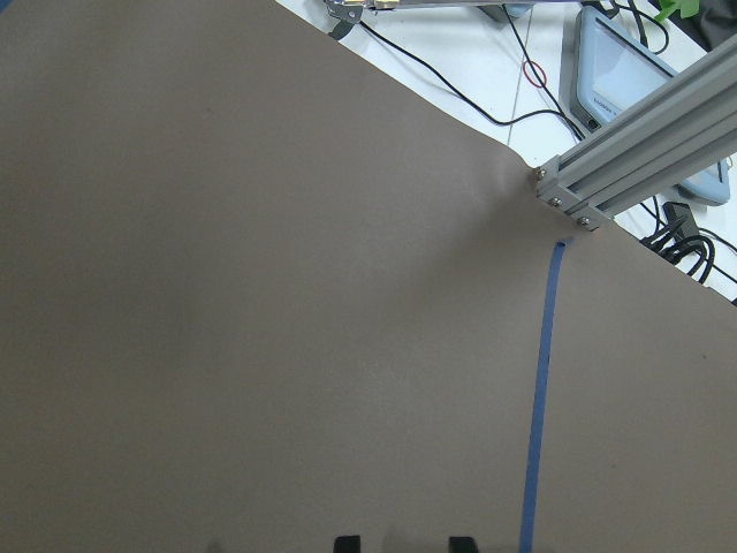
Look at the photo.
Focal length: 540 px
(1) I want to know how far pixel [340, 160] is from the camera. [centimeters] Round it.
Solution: 36 centimeters
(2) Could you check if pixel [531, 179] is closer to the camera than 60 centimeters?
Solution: Yes
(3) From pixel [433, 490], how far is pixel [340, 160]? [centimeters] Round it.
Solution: 22 centimeters
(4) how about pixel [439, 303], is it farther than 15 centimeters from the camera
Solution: Yes
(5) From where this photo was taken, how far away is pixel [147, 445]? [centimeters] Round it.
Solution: 25 centimeters
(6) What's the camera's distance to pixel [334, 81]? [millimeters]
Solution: 383 millimeters
